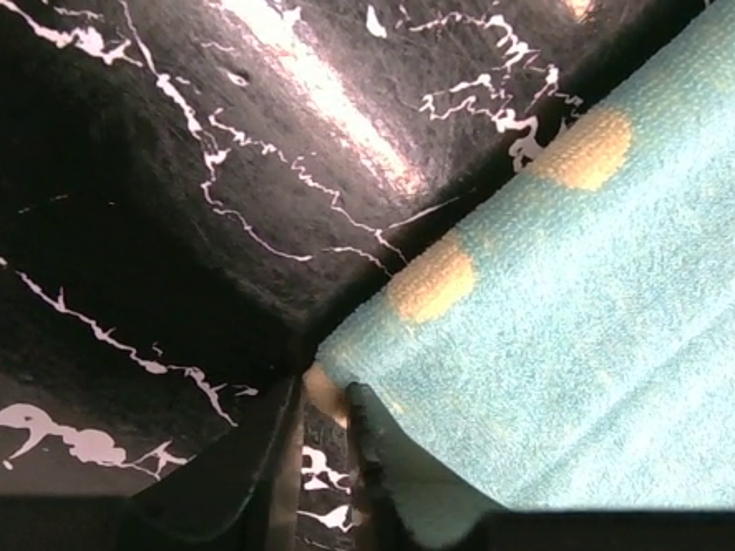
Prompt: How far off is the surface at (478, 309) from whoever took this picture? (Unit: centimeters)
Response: 15 cm

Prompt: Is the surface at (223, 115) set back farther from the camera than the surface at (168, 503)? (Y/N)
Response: Y

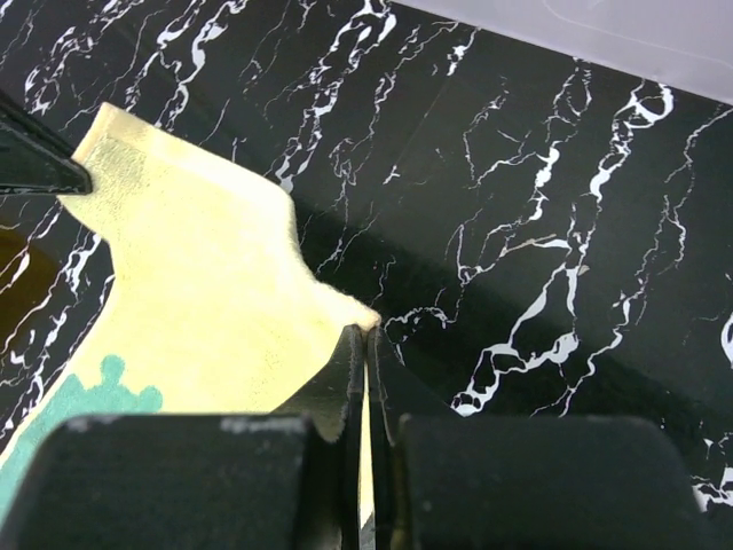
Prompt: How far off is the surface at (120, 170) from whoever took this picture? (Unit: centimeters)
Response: 23 cm

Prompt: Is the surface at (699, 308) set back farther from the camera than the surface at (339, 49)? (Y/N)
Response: N

